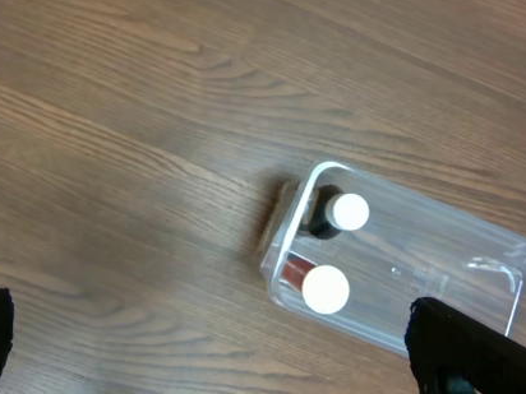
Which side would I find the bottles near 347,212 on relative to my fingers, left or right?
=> right
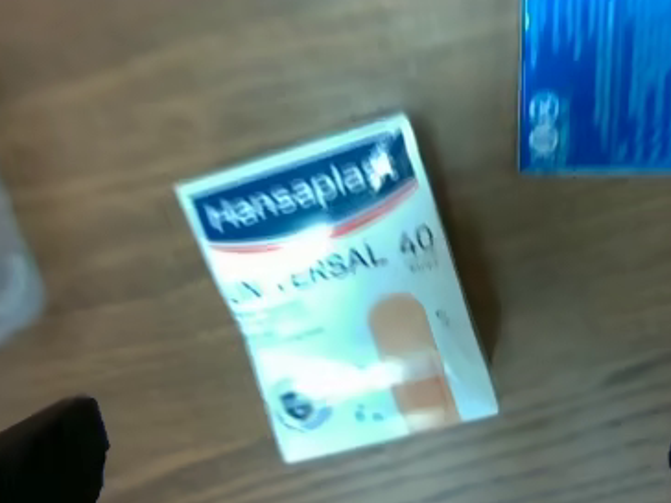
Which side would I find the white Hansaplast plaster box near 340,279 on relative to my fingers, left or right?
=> left
